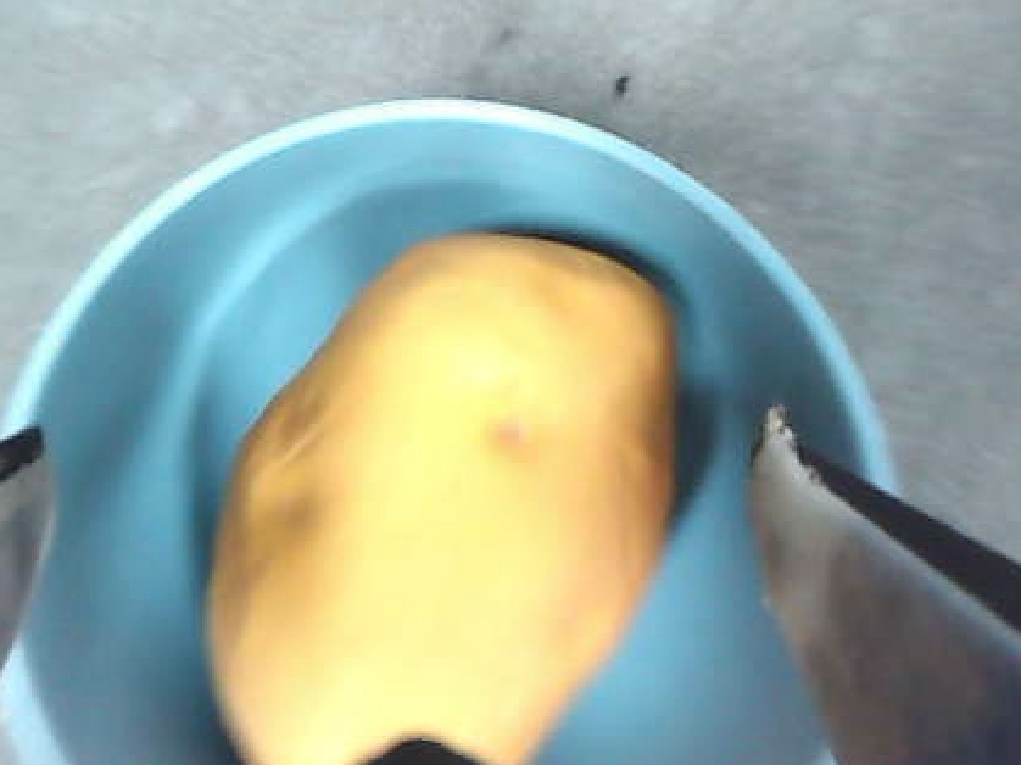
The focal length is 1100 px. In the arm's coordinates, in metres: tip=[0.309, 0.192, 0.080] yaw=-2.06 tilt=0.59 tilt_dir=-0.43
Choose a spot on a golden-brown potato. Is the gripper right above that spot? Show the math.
Golden-brown potato: pixel (459, 490)
Spot straight below the gripper: (404, 460)
Offset right in the picture ≈ 0.008 m
Offset up in the picture ≈ -0.004 m
Picture right, in the arm's axes = (cos(yaw), sin(yaw)) = (cos(-2.06), sin(-2.06)) = (-0.470, -0.883)
Picture up, in the arm's axes = (-sin(yaw), cos(yaw)) = (0.883, -0.470)
Move = offset right × picture right + offset up × picture up = 0.008 × (-0.470, -0.883) + (-0.004) × (0.883, -0.470) = (-0.007, -0.005) m
Target = tip + move = (0.309, 0.192) + (-0.007, -0.005) = (0.302, 0.187) m
Distance to move = √((-0.007)² + (-0.005)²) = 0.009 m
Lined up (within 0.02 m)? 0.009 < 0.02, so yes
